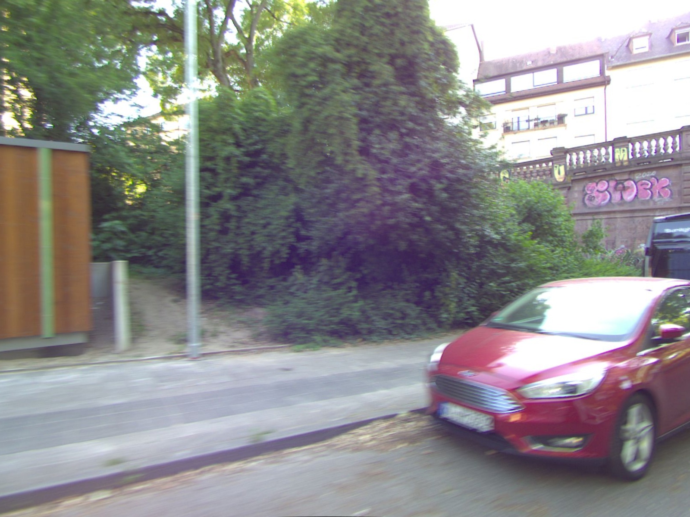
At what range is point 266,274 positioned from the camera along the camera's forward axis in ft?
31.6

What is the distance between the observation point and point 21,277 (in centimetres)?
590

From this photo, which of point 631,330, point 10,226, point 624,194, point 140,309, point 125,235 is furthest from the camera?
point 624,194

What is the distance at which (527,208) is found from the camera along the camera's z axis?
12865 millimetres

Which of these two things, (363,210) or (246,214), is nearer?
(363,210)

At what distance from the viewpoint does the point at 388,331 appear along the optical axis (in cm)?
871

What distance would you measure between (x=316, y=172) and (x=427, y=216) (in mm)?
3534

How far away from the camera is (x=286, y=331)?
7.70 metres

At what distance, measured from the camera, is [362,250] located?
941 cm

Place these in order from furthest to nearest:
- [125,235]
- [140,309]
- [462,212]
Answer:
[125,235] → [462,212] → [140,309]

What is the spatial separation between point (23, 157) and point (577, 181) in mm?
22799

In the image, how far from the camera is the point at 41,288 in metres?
5.96

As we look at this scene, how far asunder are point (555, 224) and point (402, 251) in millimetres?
5285

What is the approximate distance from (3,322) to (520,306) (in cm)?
677

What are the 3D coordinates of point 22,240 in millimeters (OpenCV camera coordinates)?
(-4618, -249, 5936)

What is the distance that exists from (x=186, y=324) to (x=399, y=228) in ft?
14.5

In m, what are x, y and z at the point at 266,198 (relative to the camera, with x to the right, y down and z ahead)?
(-1.74, -1.26, 9.31)

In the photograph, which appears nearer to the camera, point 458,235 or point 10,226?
point 10,226

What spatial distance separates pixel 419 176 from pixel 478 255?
4162 mm

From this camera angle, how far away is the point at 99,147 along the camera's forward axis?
11246 millimetres

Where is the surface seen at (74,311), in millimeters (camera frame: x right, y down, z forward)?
(-4063, 765, 6252)

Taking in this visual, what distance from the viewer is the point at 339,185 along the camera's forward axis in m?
8.10

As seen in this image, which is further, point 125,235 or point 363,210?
point 125,235
